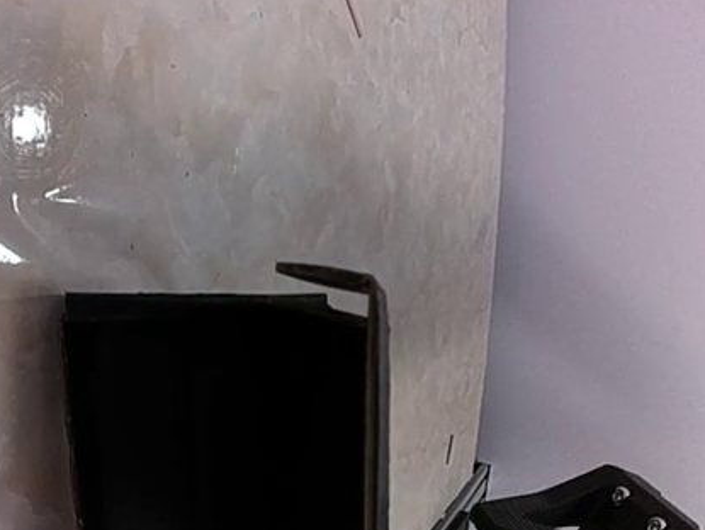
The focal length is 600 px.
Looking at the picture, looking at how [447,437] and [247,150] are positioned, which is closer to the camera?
[247,150]

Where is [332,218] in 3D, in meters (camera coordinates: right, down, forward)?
(-0.011, -0.025, 0.319)

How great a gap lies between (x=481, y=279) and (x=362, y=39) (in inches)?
13.98

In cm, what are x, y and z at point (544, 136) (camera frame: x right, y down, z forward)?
(23.5, -16.0, 70.4)

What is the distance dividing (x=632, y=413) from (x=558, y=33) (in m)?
0.483

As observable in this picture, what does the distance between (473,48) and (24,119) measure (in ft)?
1.498

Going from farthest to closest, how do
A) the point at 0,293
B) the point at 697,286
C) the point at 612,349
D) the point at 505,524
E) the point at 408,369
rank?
1. the point at 612,349
2. the point at 697,286
3. the point at 408,369
4. the point at 505,524
5. the point at 0,293

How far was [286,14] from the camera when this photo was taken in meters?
0.262

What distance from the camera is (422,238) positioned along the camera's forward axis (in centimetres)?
44.8

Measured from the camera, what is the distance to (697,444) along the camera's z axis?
0.632 metres

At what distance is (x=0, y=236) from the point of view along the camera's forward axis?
148 millimetres

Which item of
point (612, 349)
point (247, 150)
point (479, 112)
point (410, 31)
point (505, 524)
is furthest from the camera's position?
point (612, 349)

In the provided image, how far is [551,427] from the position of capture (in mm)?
722

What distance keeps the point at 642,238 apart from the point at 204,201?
587 mm

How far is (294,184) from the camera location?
0.283 m

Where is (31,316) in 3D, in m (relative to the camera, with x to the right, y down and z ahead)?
(-0.094, 0.014, 0.159)

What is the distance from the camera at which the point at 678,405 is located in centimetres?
64.3

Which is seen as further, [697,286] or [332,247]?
[697,286]

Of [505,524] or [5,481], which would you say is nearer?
[5,481]

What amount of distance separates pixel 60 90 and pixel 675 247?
669 mm

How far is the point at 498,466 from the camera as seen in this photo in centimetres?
76.8

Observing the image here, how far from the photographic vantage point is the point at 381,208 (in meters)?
0.376

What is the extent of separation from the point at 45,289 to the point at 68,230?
0.020 metres
